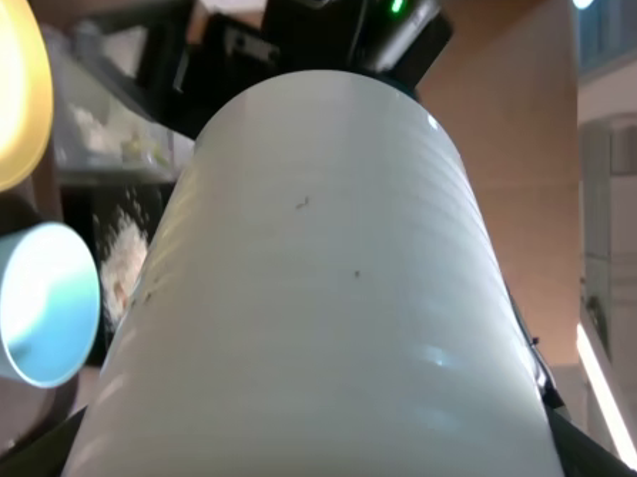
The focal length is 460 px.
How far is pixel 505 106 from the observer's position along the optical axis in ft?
3.101

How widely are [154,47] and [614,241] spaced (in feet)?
10.081

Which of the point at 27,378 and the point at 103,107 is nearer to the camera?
the point at 27,378

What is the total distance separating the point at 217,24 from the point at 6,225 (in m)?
0.258

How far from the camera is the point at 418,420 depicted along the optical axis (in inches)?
1.93

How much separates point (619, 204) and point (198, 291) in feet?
10.463

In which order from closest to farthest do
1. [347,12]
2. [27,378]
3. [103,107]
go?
1. [347,12]
2. [27,378]
3. [103,107]

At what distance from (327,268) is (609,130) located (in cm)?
335.2

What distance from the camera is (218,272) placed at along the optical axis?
62 mm

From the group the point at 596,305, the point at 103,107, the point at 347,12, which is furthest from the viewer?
the point at 596,305

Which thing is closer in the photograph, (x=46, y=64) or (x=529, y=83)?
(x=46, y=64)

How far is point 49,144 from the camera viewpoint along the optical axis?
0.395 m

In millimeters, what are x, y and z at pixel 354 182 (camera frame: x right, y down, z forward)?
(5, -9, 73)

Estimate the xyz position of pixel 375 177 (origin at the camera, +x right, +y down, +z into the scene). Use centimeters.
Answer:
(0.9, -1.0, 7.5)

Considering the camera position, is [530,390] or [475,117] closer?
[530,390]

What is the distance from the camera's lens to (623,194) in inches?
106.31

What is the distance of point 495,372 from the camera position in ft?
0.195

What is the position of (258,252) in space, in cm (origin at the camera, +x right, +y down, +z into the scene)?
(-0.8, 0.2, 6.3)

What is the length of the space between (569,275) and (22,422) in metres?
0.992

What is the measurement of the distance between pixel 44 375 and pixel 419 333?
36.9 cm

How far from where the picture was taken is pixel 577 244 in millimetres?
977

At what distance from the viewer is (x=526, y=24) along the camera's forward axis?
36.84 inches

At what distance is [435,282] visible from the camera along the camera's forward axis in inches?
2.51
